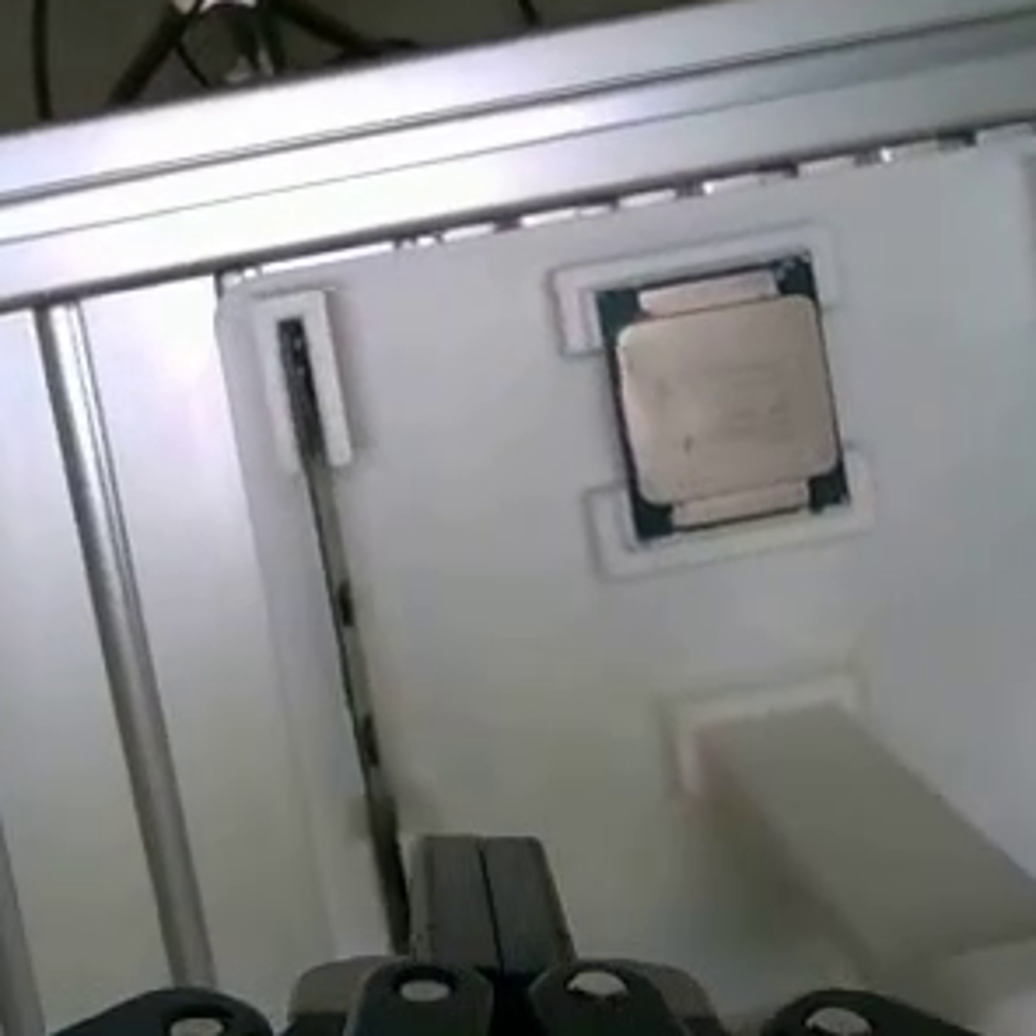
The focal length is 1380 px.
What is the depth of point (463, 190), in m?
0.30
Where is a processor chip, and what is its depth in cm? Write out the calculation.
Position in the image: (719, 365)
Edges: (703, 279), (745, 521)
Size in pixels = sqrt((745 - 703)^2 + (521 - 279)^2) = 246 px
Actual size: about 5.0 cm
Distance from the camera = focal length * actual size / size in pixels = 1380 * 5.0 / 246 = 28.0 cm
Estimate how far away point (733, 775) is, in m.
0.27
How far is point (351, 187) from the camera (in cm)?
29.6
